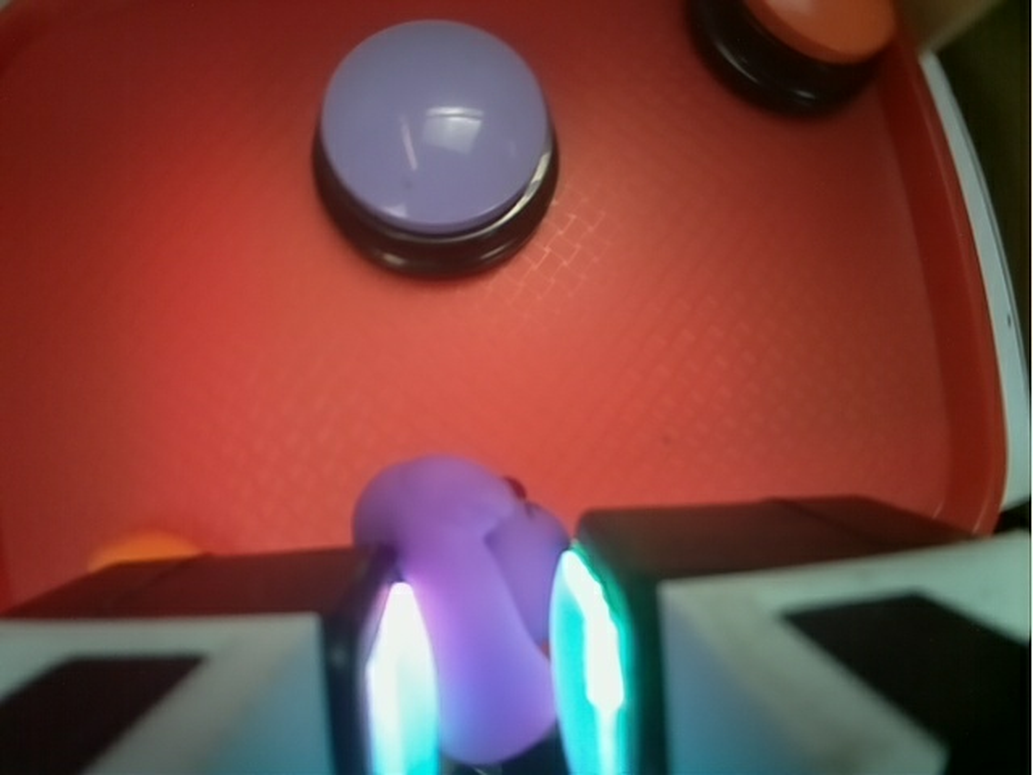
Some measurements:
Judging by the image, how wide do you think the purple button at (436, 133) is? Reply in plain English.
Around 2.7 in across.
